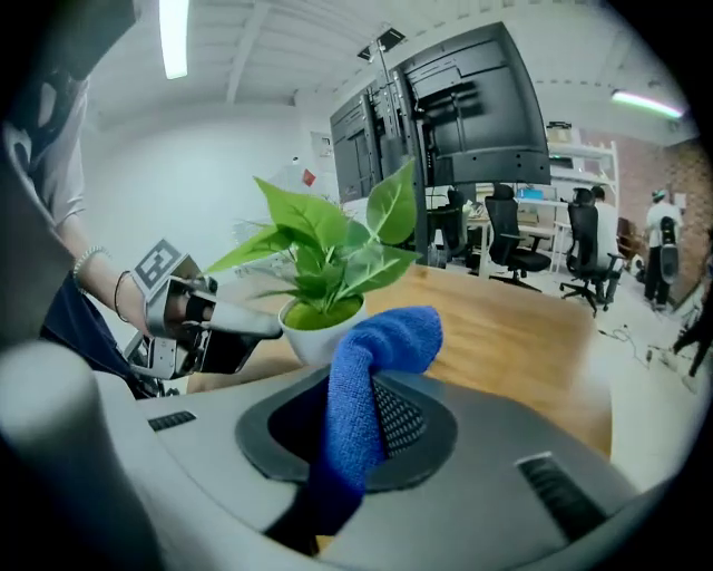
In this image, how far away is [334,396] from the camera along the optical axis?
0.261 feet

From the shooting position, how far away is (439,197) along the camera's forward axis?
1343 mm

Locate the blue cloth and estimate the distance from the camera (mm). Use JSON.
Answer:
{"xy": [373, 358], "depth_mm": 101}

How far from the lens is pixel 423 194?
55.8 cm

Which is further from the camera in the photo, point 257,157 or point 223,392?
point 257,157

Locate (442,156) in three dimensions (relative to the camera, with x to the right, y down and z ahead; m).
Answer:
(0.338, -0.493, 0.515)

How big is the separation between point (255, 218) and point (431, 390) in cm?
215.8

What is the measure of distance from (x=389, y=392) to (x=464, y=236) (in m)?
1.82

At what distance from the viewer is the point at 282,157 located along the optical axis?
166.0 cm

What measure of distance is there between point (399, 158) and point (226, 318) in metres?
0.84

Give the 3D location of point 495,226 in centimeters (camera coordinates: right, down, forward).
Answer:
(135.4, -55.4, 130.6)

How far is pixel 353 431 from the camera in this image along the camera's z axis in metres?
0.07

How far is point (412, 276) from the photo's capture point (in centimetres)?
44.3

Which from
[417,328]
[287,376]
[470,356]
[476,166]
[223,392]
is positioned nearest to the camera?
[223,392]

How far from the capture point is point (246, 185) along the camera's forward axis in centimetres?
152.9

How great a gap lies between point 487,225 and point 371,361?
2.18 m

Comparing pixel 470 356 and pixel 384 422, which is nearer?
pixel 384 422

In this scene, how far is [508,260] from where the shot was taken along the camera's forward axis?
124.8 centimetres
